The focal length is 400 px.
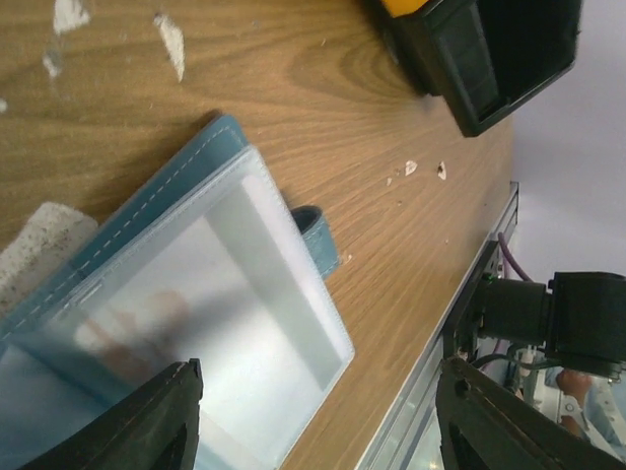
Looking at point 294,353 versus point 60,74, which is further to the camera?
point 294,353

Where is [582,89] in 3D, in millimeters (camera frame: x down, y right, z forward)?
(-194, 362, 529)

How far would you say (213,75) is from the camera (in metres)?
0.111

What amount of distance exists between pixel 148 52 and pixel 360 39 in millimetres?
111

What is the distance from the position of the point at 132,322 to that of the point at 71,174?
0.033 m

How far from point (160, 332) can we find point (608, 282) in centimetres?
37.2

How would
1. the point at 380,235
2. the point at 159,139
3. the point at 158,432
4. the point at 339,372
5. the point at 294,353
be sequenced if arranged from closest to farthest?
the point at 158,432, the point at 159,139, the point at 294,353, the point at 339,372, the point at 380,235

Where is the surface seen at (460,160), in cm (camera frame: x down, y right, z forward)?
(-6.2, 12.4, 33.5)

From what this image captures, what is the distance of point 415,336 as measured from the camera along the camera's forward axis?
279 mm

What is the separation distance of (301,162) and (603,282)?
316mm

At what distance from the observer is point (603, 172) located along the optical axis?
55.7 cm

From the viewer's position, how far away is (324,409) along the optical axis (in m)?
0.179

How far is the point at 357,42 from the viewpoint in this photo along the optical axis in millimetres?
175

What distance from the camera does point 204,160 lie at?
0.104m

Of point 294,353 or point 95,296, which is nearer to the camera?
point 95,296

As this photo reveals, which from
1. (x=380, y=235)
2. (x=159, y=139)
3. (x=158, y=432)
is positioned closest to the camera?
(x=158, y=432)

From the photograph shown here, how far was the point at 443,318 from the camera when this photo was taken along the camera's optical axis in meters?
0.340

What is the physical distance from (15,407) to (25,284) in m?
0.023

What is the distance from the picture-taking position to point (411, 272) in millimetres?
259

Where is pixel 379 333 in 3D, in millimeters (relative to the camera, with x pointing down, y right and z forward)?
(56, 38, 226)

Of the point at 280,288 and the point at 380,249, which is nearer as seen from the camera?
the point at 280,288

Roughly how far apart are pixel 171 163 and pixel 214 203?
0.017m

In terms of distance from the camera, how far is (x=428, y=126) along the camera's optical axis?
0.856ft
